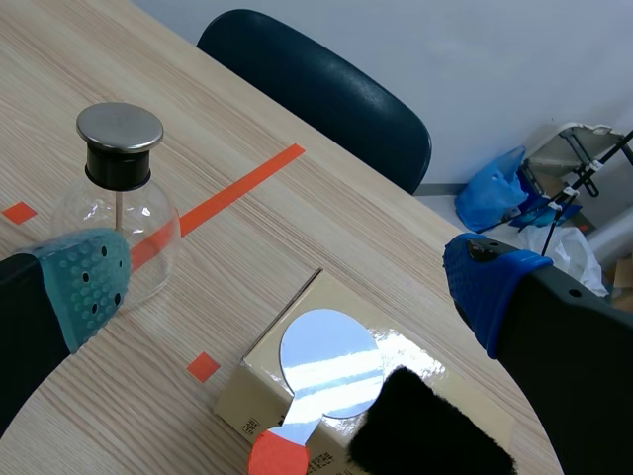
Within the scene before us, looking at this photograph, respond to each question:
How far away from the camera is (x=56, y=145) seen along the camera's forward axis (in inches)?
15.96

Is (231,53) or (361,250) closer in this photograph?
(361,250)

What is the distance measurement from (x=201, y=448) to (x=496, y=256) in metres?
0.276

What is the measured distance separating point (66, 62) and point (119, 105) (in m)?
0.343

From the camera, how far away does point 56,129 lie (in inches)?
16.54

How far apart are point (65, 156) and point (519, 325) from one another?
457 millimetres

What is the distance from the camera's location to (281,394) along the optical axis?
22.0 centimetres

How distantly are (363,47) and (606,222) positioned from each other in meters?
1.713

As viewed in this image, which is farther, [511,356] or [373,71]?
[373,71]

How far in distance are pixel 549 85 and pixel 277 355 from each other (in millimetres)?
1799

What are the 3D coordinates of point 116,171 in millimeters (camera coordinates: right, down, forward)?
(-132, -41, 246)

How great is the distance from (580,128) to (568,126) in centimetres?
5.8

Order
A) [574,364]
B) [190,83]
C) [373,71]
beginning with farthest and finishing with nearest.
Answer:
[373,71] → [190,83] → [574,364]

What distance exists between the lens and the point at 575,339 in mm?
69

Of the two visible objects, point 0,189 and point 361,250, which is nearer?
point 0,189

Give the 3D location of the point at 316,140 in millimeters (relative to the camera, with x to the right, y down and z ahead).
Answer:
(-8, -145, 589)

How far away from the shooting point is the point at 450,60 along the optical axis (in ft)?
4.193

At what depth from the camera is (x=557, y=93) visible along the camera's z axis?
5.375ft

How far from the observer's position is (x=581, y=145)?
1.736 meters

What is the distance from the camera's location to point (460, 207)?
1.956 m

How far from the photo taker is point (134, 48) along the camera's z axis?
57.0 centimetres

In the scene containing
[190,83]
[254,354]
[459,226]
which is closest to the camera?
[254,354]

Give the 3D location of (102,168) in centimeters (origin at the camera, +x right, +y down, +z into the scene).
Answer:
(-14.0, -4.2, 24.4)
